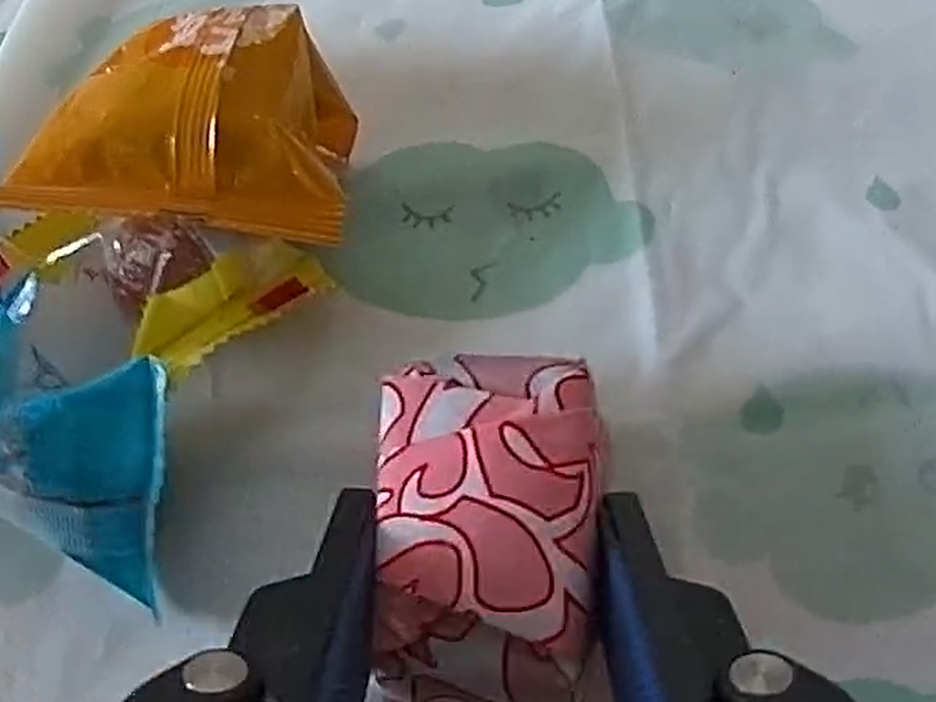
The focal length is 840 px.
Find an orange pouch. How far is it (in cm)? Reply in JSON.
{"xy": [188, 142], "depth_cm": 14.3}
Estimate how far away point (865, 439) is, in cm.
13.1
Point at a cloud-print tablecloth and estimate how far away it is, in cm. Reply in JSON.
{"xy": [910, 33], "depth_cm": 18.3}
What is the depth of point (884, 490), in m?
0.126
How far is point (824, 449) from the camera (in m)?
0.131
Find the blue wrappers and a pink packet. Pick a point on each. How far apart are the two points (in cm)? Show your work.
Blue wrappers: at (79, 455), depth ≈ 11.8 cm
Pink packet: at (488, 510), depth ≈ 10.5 cm
Gap across the image ≈ 6.4 cm
Depth gap = 11.8 − 10.5 = 1.3 cm
Distance = √(gap across the image² + depth gap²) = √(6.4² + 1.3²) = 6.5 cm
